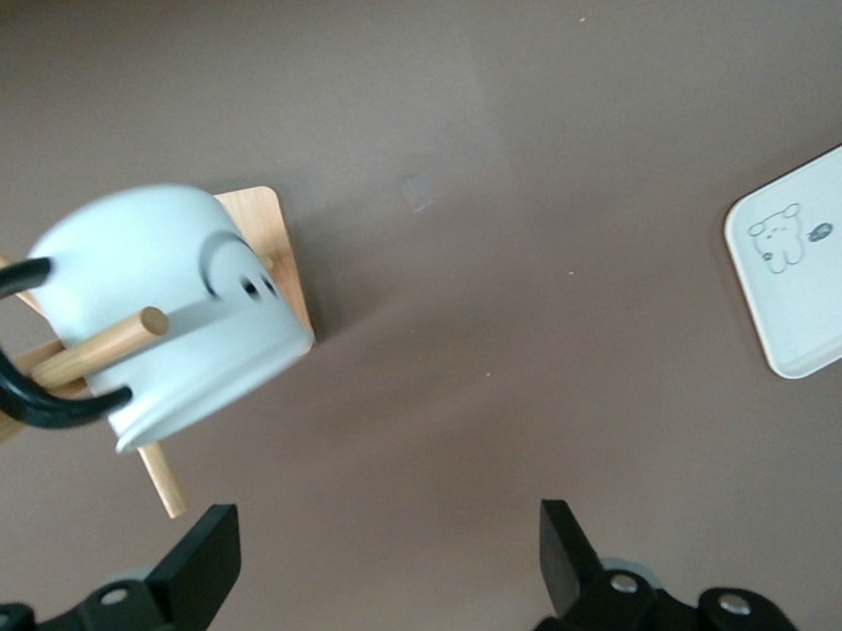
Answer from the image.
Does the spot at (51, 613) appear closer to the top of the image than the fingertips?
No.
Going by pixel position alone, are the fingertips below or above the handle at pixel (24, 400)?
Below.
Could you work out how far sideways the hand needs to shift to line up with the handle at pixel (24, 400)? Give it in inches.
Left by 4.8 in.
